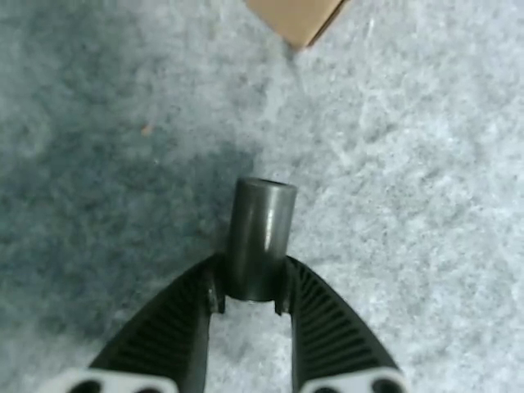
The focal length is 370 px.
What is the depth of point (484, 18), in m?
0.185
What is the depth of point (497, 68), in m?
0.183
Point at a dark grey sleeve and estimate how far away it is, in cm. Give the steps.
Location: (259, 237)
Edge pixels: (248, 300), (267, 180)
Apparent span = sqrt((267 - 248)**2 + (300 - 180)**2) = 121 px
Actual span ~ 3.7 cm
Distance from the camera = focal length * actual span / apparent span = 370 * 3.7 / 121 = 11.3 cm
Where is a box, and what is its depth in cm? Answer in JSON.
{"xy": [298, 19], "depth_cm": 13.1}
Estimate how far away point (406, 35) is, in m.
0.168
